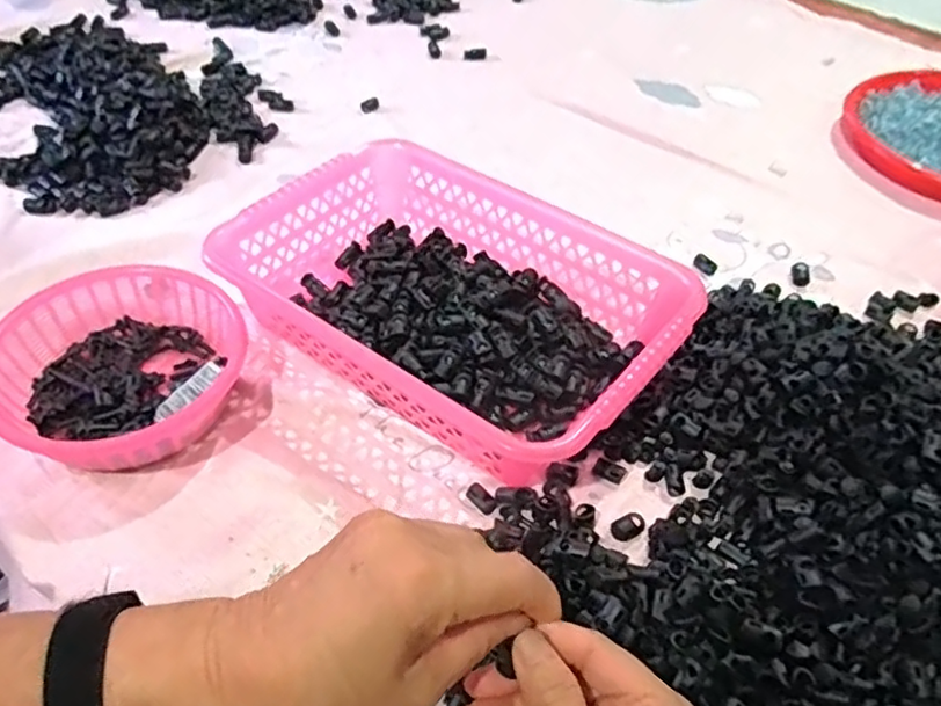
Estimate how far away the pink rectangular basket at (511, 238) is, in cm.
51.8
